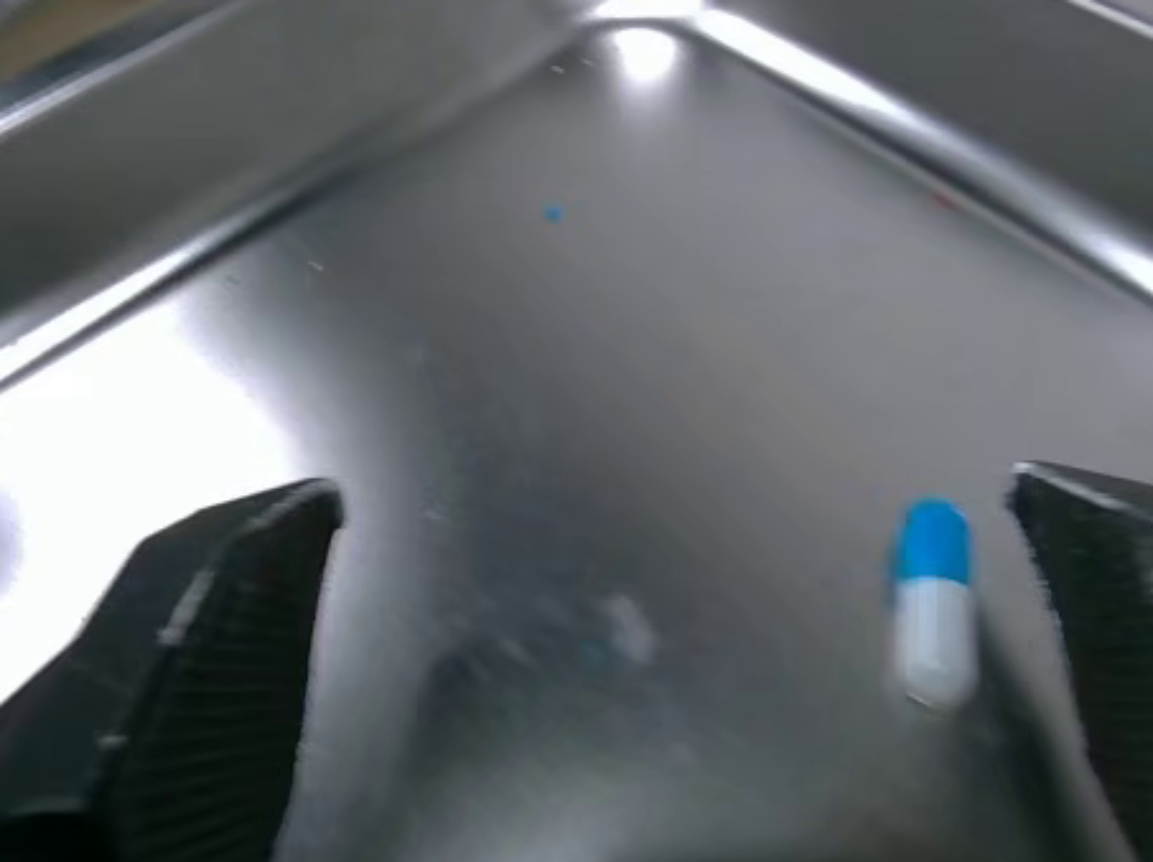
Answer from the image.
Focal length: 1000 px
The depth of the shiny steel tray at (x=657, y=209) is 15 cm.
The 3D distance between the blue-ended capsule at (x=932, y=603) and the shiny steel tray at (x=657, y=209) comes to 7 cm.
